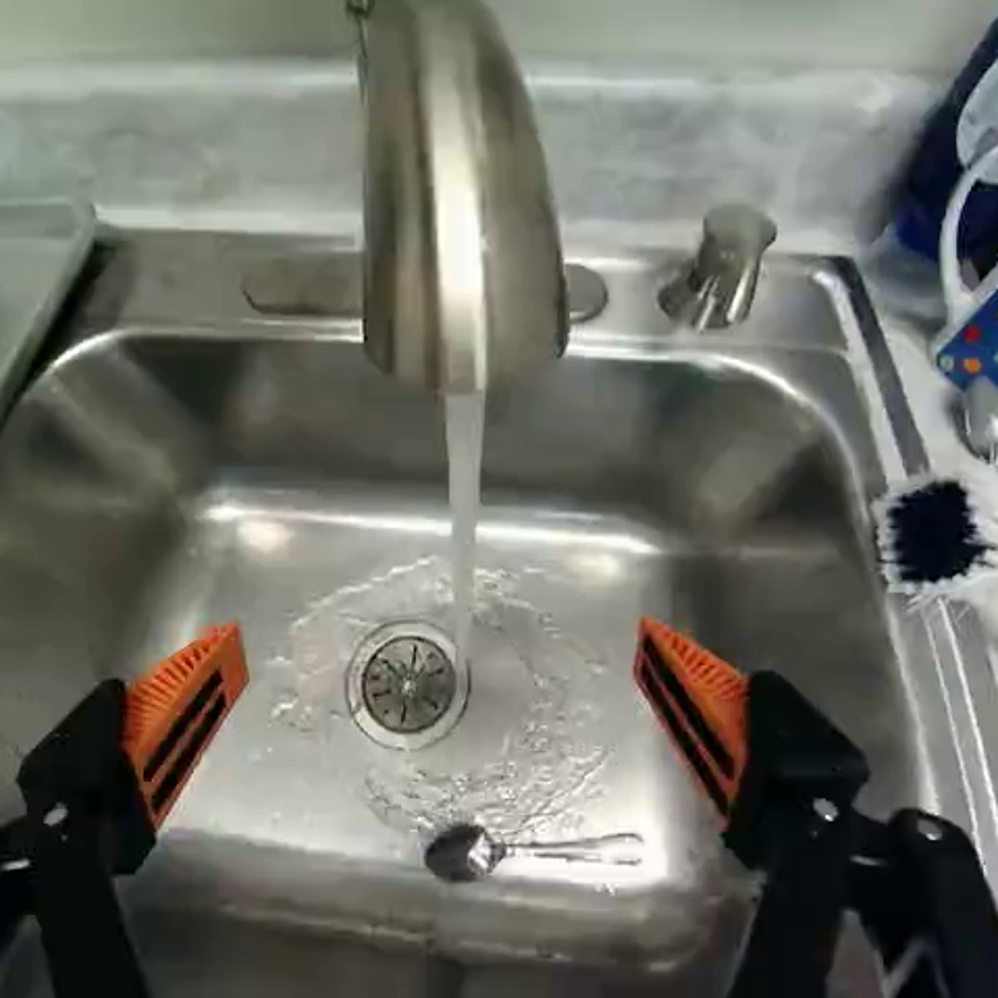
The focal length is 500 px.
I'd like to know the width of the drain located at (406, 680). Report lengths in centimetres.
11.0
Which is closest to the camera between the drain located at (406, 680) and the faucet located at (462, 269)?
faucet
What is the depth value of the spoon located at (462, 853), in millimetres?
402
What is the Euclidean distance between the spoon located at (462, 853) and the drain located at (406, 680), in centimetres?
14.4
